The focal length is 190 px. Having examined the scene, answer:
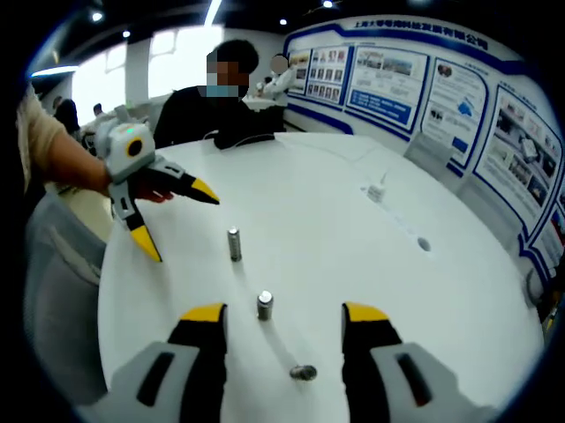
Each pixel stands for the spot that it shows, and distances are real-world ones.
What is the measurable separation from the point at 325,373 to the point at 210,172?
1.521 feet

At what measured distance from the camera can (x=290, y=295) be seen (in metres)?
0.220

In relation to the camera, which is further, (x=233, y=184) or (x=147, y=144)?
(x=233, y=184)

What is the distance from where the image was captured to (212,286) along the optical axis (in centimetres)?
21.4

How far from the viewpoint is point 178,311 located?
0.582 ft

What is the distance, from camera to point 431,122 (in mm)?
1297

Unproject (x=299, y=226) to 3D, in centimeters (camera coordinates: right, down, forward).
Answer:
(2.4, 1.6, 31.9)

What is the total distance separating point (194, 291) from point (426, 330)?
13.13 inches

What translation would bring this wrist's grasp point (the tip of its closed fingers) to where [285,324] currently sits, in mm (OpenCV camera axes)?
(-4, 62, 64)

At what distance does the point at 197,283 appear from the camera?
0.697 ft

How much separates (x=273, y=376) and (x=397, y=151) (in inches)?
93.17

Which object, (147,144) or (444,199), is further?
(444,199)

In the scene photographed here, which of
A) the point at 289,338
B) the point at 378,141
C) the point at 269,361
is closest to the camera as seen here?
the point at 269,361

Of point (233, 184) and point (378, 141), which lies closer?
point (233, 184)

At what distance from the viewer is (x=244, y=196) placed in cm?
36.7

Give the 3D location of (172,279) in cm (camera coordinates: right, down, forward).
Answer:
(-15.3, 8.4, 20.8)

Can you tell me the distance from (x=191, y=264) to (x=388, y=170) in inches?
26.86

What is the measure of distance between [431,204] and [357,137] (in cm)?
61.6

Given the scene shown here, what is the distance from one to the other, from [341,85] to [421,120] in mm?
1444

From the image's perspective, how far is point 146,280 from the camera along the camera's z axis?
19.6 centimetres

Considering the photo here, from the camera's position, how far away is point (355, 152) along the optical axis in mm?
680

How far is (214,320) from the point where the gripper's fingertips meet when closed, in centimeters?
6.1

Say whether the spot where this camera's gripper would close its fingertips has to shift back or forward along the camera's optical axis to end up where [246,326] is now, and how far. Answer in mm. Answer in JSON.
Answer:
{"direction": "forward", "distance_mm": 57}

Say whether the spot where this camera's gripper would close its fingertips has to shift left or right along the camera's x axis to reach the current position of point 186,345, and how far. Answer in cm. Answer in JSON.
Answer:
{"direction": "left", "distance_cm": 4.7}

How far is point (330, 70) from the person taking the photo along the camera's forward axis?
229.0 cm

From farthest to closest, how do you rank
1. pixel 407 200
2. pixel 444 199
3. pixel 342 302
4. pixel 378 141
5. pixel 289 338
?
1. pixel 378 141
2. pixel 444 199
3. pixel 407 200
4. pixel 342 302
5. pixel 289 338

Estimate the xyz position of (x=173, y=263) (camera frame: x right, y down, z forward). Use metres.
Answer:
(-0.161, 0.067, 0.227)
